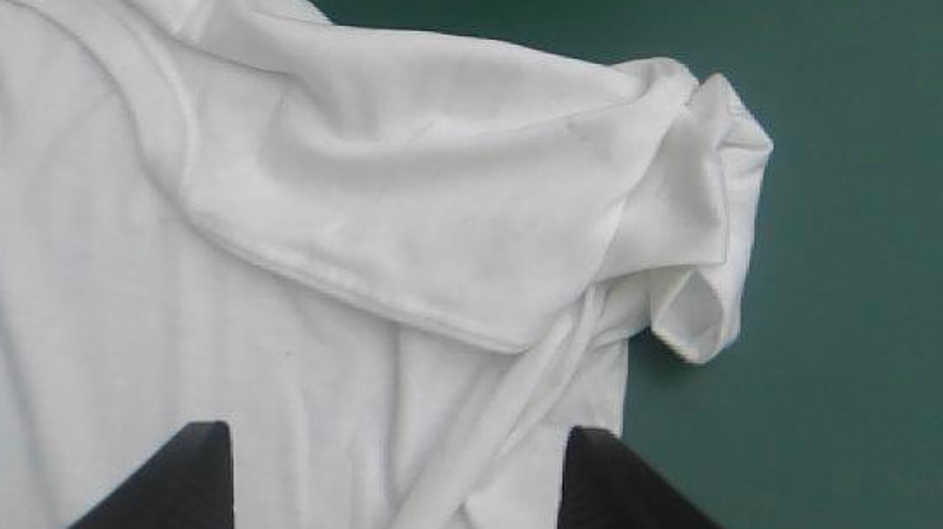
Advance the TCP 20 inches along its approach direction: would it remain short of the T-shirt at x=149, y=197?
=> no
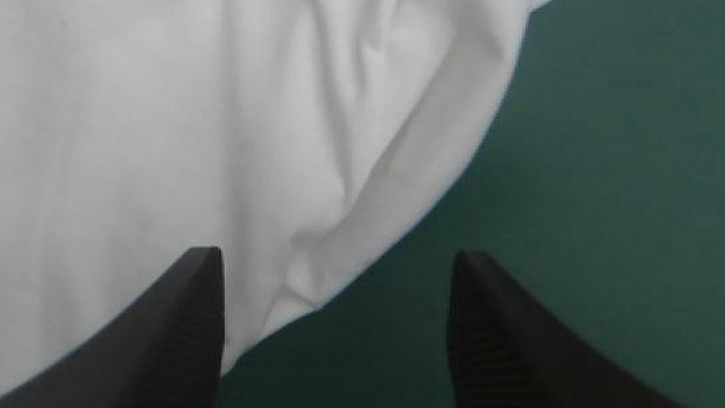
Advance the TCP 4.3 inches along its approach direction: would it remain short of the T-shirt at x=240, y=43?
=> no
